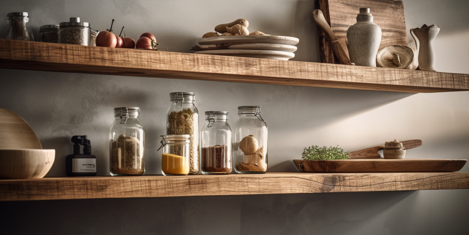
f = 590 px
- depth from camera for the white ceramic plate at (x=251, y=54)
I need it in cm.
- Roughly 148.5 cm from the viewpoint.
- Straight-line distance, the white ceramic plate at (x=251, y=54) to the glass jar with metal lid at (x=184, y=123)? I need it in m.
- Estimated: 0.240 m.
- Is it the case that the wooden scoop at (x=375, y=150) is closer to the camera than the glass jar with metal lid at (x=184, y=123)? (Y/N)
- N
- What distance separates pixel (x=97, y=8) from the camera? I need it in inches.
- Around 59.2 in.
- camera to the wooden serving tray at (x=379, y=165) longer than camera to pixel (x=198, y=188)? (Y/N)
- Y
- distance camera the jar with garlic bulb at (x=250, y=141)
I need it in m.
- 1.520 m, roughly.
